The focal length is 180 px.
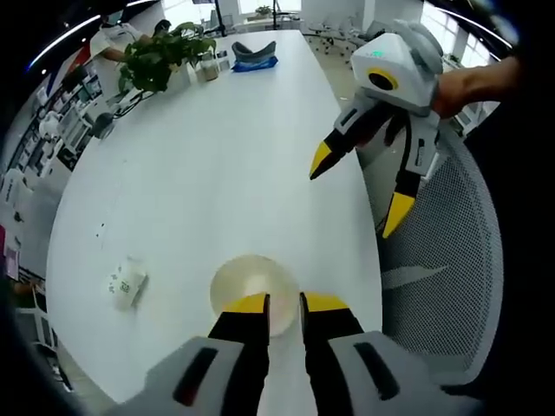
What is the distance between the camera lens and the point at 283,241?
26.9 cm

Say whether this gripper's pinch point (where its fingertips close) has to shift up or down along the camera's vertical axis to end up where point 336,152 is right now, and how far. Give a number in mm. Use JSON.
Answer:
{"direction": "up", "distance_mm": 115}

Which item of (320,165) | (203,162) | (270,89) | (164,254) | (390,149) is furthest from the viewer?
(270,89)

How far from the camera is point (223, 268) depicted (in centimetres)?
14.4

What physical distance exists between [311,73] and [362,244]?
1.965 ft

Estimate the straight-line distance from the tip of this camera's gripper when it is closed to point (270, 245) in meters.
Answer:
0.143

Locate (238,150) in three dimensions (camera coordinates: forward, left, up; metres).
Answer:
(0.354, 0.086, 0.117)

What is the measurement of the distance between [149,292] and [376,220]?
426 mm

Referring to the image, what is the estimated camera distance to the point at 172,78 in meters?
0.467

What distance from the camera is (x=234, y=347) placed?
50 millimetres

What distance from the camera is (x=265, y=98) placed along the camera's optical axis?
0.442 metres

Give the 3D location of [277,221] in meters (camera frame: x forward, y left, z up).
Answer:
(0.283, 0.005, -0.021)

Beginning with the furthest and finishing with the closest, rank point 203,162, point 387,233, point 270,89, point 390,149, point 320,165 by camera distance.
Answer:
1. point 270,89
2. point 203,162
3. point 390,149
4. point 320,165
5. point 387,233

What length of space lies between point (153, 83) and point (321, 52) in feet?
12.380

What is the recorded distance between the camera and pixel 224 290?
0.140 metres

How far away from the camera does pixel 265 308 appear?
8.8 cm

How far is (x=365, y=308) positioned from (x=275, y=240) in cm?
17.1

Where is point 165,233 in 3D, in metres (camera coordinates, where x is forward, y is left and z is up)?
(0.281, 0.209, -0.046)

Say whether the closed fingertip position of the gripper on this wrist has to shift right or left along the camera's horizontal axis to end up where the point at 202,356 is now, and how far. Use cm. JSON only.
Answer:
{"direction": "left", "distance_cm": 2.3}

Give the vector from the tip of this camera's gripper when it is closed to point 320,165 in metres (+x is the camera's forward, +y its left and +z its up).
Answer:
(0.085, -0.049, 0.100)

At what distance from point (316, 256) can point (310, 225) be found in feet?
0.157

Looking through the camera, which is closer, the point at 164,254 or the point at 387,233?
the point at 387,233

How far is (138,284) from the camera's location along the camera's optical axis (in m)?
0.219

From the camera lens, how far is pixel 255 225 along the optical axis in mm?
282

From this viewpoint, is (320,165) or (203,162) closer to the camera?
(320,165)

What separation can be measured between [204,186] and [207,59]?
0.565 meters

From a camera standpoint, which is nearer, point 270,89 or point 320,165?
point 320,165
